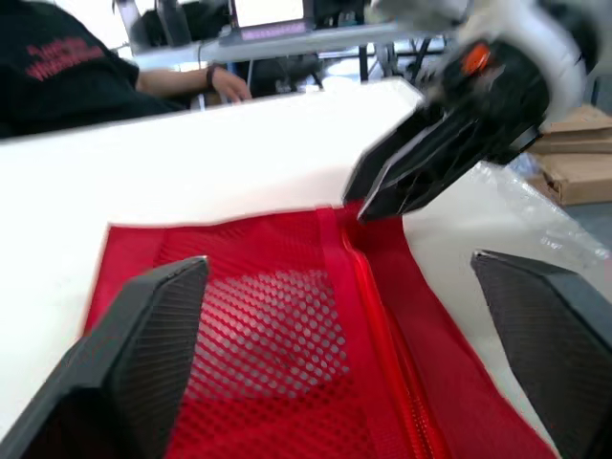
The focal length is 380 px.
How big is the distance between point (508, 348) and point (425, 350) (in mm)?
61

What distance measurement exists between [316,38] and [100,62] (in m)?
0.60

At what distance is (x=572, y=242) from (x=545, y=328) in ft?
0.53

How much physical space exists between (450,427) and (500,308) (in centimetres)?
5.3

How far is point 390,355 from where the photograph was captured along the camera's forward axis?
0.14 metres

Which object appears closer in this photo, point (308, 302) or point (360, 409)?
point (360, 409)

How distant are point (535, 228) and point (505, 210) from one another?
0.071 ft

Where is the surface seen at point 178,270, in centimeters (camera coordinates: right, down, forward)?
(-2.8, 0.9, 8.3)

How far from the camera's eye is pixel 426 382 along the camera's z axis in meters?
0.13

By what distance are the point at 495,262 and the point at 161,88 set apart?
107.8cm

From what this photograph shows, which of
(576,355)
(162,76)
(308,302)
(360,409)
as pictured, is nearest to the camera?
(576,355)

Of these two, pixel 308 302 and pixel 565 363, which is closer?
pixel 565 363

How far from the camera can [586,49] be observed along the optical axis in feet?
0.53

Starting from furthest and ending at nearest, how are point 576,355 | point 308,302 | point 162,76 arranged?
point 162,76 → point 308,302 → point 576,355

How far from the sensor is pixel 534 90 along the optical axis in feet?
0.53

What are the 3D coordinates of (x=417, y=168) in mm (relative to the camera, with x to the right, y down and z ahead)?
(48, -27, 164)

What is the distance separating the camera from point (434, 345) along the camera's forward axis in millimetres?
148

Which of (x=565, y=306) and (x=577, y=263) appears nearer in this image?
(x=565, y=306)

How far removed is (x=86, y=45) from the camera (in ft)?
2.60

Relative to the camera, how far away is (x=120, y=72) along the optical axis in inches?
35.16

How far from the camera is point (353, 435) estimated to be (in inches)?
4.82

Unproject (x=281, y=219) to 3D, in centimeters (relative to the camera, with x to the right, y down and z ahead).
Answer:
(-1.5, -0.7, 21.8)

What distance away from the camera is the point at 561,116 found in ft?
0.57
